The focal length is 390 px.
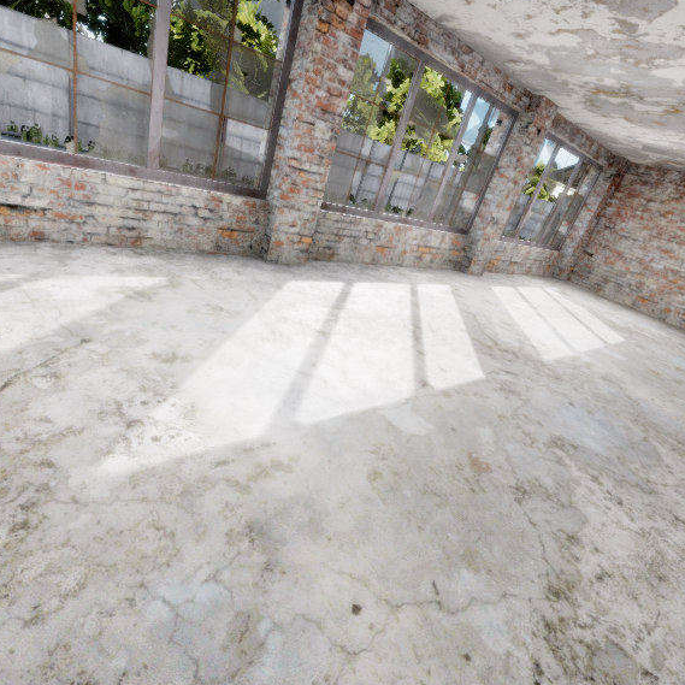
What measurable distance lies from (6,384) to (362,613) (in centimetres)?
199

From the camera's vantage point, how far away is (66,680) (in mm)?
1092

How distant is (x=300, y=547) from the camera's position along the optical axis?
1633 mm

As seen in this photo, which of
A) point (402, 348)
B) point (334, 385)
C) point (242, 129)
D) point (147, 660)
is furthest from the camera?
point (242, 129)

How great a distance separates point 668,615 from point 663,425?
2.57 m

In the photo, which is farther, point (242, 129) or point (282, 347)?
point (242, 129)

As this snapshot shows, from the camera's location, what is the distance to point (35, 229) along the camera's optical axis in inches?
134

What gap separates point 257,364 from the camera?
8.98 feet

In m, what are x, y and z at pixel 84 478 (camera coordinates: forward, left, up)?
(1.62, 1.08, -0.56)

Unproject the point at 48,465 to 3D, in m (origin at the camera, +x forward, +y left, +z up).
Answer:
(1.63, 1.23, -0.51)

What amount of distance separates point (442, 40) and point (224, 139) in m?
15.4

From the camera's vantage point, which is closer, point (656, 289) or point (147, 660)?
point (147, 660)

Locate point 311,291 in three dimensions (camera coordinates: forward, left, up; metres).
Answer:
(4.33, 0.36, 0.58)

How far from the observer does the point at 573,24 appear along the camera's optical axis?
12.3ft

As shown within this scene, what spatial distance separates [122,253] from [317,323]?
2.08 m

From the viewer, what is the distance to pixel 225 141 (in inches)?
692

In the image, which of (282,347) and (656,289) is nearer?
(282,347)

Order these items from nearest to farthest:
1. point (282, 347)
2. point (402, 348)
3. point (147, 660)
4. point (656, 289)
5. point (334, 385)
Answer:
1. point (147, 660)
2. point (334, 385)
3. point (282, 347)
4. point (402, 348)
5. point (656, 289)

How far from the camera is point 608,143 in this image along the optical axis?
835cm

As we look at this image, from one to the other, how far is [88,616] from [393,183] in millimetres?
26329

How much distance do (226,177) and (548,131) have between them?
1457 cm

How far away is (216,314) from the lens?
10.5 feet

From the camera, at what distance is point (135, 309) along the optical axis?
2914mm
